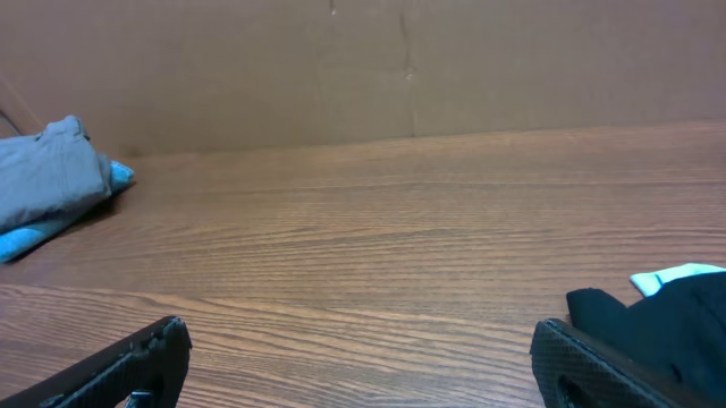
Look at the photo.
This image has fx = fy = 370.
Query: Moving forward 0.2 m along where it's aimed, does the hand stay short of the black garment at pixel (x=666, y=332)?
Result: no
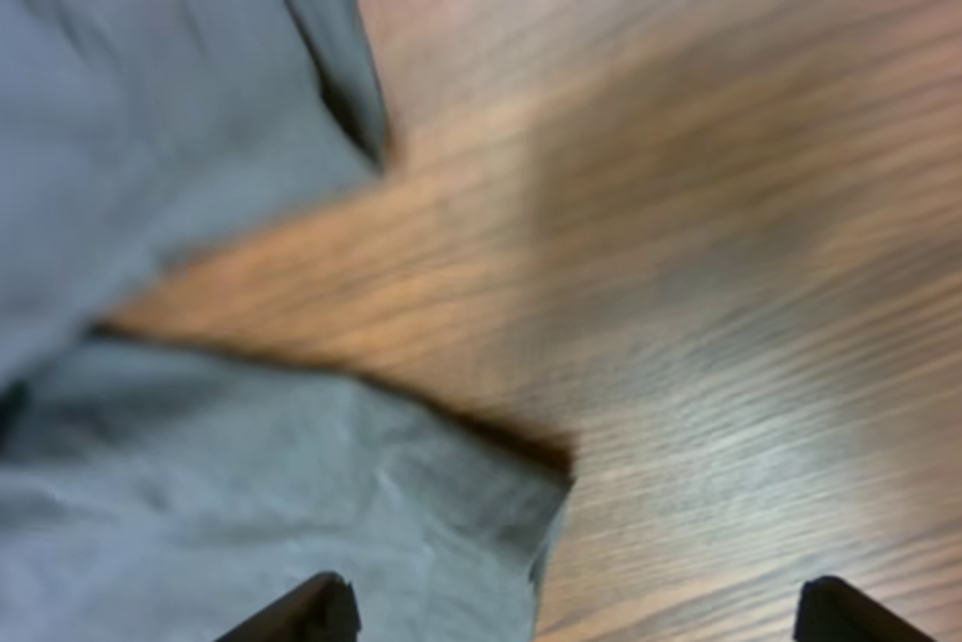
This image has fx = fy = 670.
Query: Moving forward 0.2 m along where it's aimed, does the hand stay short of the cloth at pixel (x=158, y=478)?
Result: no
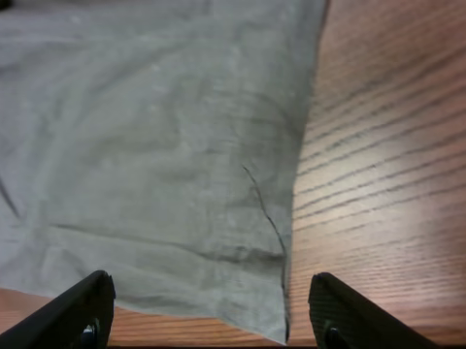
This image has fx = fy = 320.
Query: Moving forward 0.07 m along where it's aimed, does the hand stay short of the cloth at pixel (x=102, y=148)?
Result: yes
